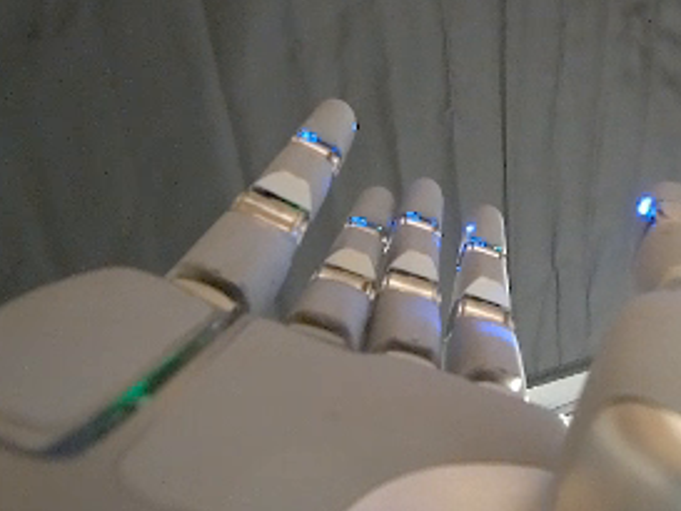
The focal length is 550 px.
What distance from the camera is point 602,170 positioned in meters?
0.890

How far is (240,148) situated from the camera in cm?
78.3

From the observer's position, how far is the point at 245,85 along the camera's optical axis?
0.751 meters

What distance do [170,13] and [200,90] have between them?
0.278ft

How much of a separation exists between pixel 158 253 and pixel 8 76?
0.776ft

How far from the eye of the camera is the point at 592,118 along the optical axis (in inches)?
33.41

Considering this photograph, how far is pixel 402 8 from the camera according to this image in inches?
28.81

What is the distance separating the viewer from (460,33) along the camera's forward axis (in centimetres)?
75.5

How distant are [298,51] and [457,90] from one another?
0.734 feet

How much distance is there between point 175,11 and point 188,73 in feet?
0.216

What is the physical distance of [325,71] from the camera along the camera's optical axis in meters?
0.754

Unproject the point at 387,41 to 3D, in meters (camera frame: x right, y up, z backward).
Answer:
(0.065, 0.267, -0.746)

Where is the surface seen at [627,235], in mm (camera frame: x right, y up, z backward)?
(534, 32, -943)

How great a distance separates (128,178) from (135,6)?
190 millimetres

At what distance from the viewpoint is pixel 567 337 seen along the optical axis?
3.230ft

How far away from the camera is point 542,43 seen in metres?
0.783

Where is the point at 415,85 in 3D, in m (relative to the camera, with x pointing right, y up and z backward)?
(0.106, 0.222, -0.777)

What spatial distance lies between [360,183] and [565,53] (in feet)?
1.216
